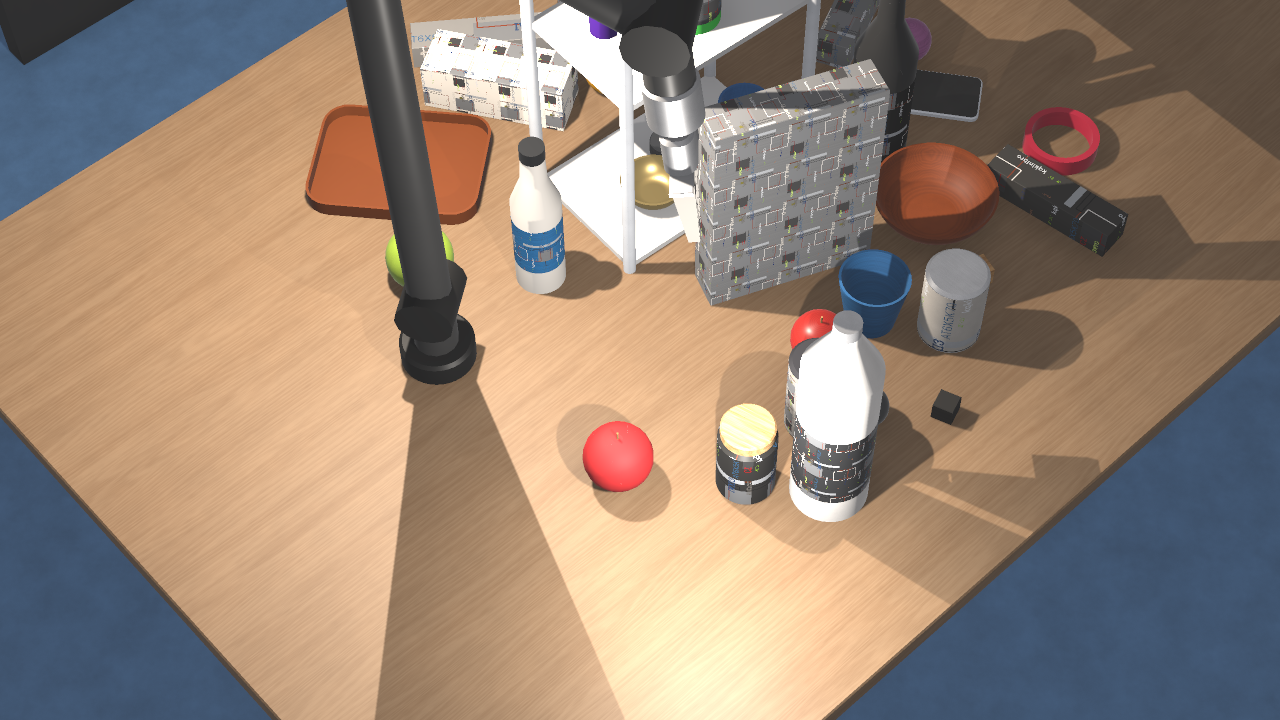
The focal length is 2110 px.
(1) How far from the camera would you say the tray at <357, 170> is, in meters? A rough figure will do. Leave out the unit.
Solution: 2.6
(2) Camera distance of the bowl at <936, 193>, in meters? A rough figure will do. Leave out the unit.
Solution: 2.6
(3) Which is further off, pixel <541, 102> or pixel <385, 184>?
Solution: pixel <541, 102>
(4) If you measured straight from the cup at <874, 289> to the bowl at <936, 193> with a ruler, what would you get, in meters? A rough figure will do. Leave out the unit.
Solution: 0.2
(5) Range to pixel <516, 90>, in meters? A rough figure will do. Leave out the unit.
Solution: 2.6
(6) how far away is the bottle at <836, 421> from the camera in this shot
(in meters) A rough figure will do. Leave out the unit.
Solution: 2.2
(7) What's the camera depth reading for the cup at <874, 289>, in meters? A rough figure will do. Leave out the unit.
Solution: 2.5
(8) distance camera pixel <856, 210>
(in meters) A rough figure will do. Leave out the unit.
Solution: 2.5
